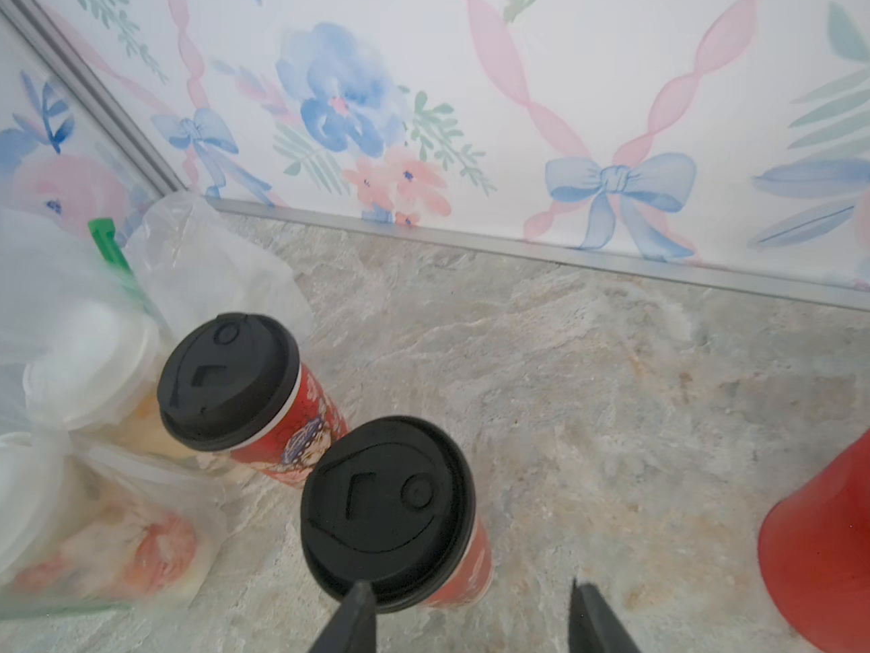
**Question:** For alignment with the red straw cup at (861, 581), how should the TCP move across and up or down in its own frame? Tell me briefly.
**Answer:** You'd move 18.7 centimeters to the right and 10.7 centimeters down.

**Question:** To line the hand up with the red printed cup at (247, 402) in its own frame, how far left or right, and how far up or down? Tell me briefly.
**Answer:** It's 13.9 centimeters to the left and 5.6 centimeters down.

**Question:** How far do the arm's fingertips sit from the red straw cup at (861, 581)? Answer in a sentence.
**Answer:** The fingertips are 23.4 centimeters from the red straw cup at (861, 581).

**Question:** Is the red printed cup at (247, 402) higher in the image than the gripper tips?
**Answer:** Yes.

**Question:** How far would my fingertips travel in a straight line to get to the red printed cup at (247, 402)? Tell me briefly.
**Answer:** Roughly 22.1 centimeters.

